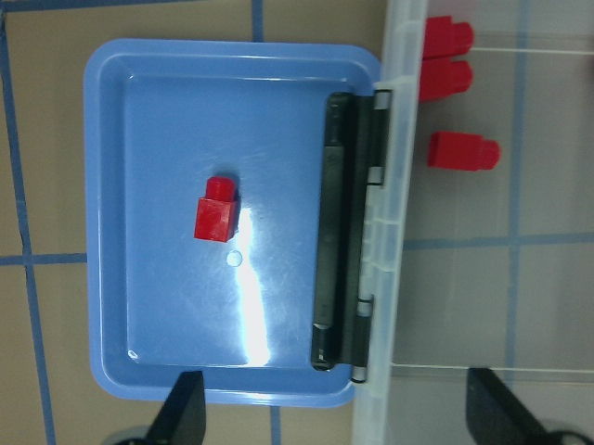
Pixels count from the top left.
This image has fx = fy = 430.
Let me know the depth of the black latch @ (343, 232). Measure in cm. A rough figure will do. 27 centimetres
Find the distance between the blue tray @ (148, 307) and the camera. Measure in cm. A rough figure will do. 42 centimetres
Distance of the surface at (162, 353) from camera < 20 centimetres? no
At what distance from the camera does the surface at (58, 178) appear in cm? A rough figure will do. 41 centimetres
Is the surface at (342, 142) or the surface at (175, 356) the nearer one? the surface at (342, 142)
